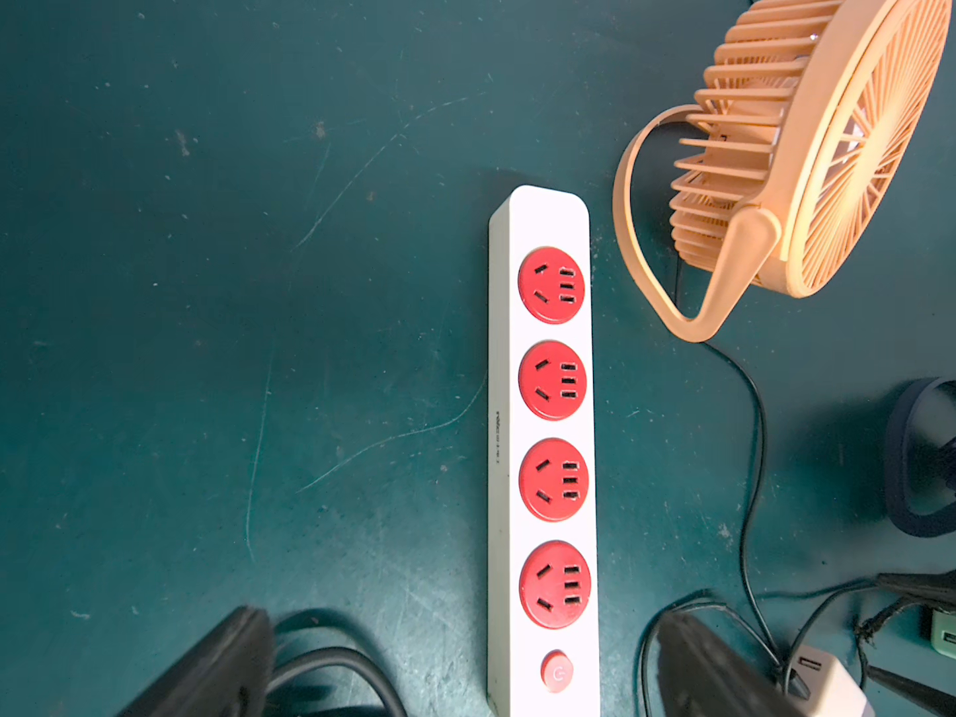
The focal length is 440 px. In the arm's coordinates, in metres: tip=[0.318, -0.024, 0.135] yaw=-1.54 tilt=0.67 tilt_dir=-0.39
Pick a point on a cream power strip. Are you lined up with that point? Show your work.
Cream power strip: at (544, 467)
Spot straight below the gripper: (388, 534)
Gap right in the image ≈ 0.066 m
Gap up in the image ≈ 0.030 m
Image right, in the arm's axes = (cos(yaw), sin(yaw)) = (cos(-1.54), sin(-1.54)) = (0.031, -1.000)
Image up, in the arm's axes = (-sin(yaw), cos(yaw)) = (1.000, 0.031)
Move = gap right × image right + gap up × image up = 0.066 × (0.031, -1.000) + 0.030 × (1.000, 0.031) = (0.032, -0.065) m
Goal = tip + move = (0.318, -0.024) + (0.032, -0.065) = (0.350, -0.089) m
Length of the move = √(0.032² + (-0.065)²) = 0.072 m
Lined up (within 0.02 m)? 0.072 ≥ 0.02, so no
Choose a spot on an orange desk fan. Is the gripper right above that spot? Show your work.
Orange desk fan: at (798, 151)
Spot straight below the gripper: (388, 534)
Gap right in the image ≈ 0.143 m
Gap up in the image ≈ 0.145 m
Image right, in the arm's axes = (cos(yaw), sin(yaw)) = (cos(-1.54), sin(-1.54)) = (0.031, -1.000)
Image up, in the arm's axes = (-sin(yaw), cos(yaw)) = (1.000, 0.031)
Move = gap right × image right + gap up × image up = 0.143 × (0.031, -1.000) + 0.145 × (1.000, 0.031) = (0.149, -0.139) m
Goal = tip + move = (0.318, -0.024) + (0.149, -0.139) = (0.467, -0.163) m
Length of the move = √(0.149² + (-0.139)²) = 0.204 m
Lined up (within 0.02 m)? 0.204 ≥ 0.02, so no
